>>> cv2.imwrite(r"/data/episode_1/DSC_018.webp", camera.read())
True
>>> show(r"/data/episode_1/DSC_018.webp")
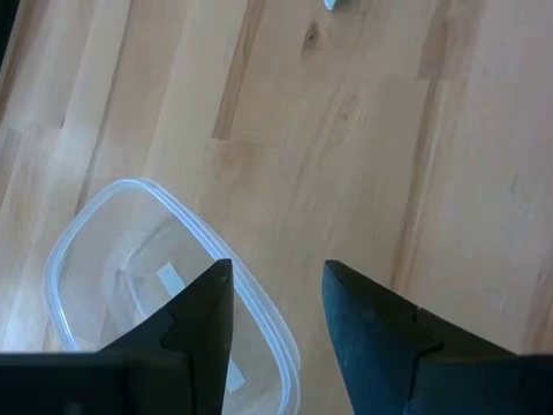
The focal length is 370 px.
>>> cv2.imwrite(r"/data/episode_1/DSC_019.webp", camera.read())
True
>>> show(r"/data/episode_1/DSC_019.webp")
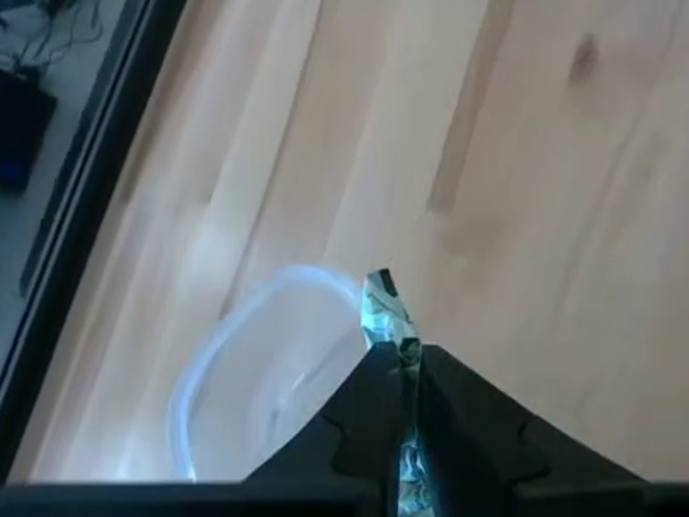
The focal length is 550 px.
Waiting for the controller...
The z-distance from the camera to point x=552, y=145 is 196 millimetres.
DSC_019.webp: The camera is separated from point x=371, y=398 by 79 millimetres.
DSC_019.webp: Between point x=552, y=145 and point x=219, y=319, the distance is 166 millimetres.
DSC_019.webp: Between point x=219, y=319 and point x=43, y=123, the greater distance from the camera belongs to point x=43, y=123.
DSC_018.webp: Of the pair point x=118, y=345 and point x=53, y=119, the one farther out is point x=53, y=119.
